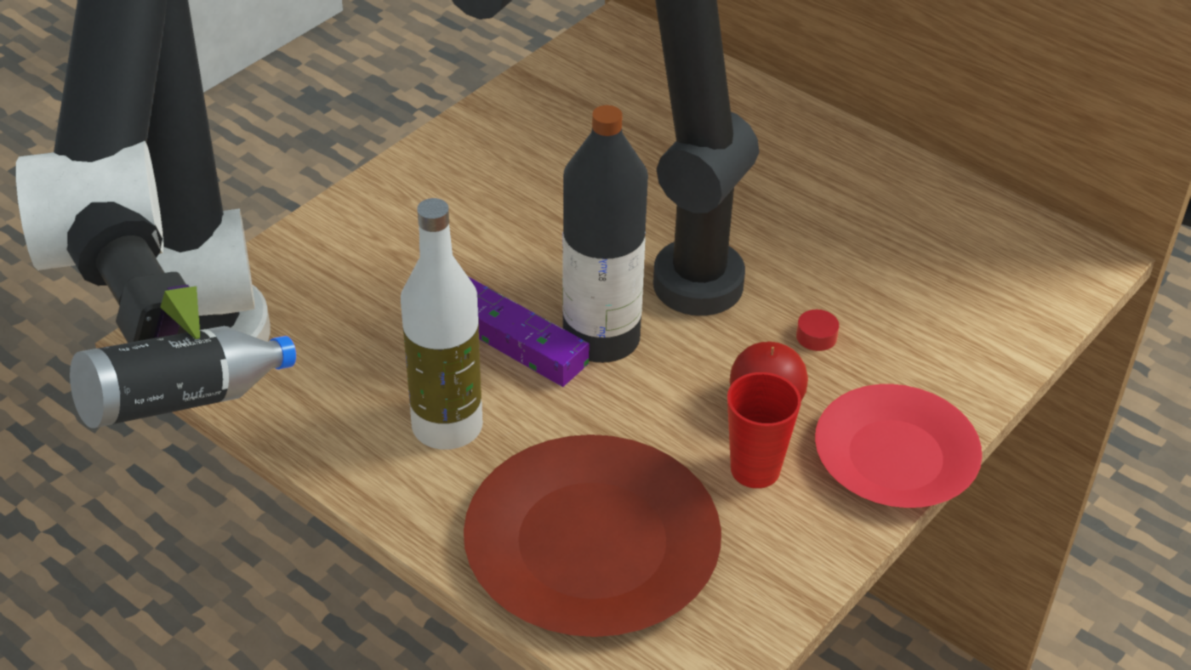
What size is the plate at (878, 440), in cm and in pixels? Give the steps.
True size ~ 17.3 cm
Edges: (817, 427), (980, 463)
Size in the image = sqrt((980 - 817)**2 + (463 - 427)**2) = 167 px
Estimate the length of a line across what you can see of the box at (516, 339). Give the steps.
True size ~ 5.6 cm
Edges: (507, 355), (532, 312)
Size in the image = sqrt((532 - 507)**2 + (355 - 312)**2) = 50 px
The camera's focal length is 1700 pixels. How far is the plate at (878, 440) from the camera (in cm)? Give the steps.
Depth = focal length * true size / size in the image = 1700 * 17.3 / 167 = 176.1 cm
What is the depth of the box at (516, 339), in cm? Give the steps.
Depth = focal length * true size / size in the image = 1700 * 5.6 / 50 = 190.4 cm
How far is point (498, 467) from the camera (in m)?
1.76
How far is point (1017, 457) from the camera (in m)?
2.38
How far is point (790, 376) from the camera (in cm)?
179.1
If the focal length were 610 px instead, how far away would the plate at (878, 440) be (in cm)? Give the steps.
Depth = focal length * true size / size in the image = 610 * 17.3 / 167 = 63.2 cm
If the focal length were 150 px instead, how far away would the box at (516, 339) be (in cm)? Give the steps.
Depth = focal length * true size / size in the image = 150 * 5.6 / 50 = 16.8 cm
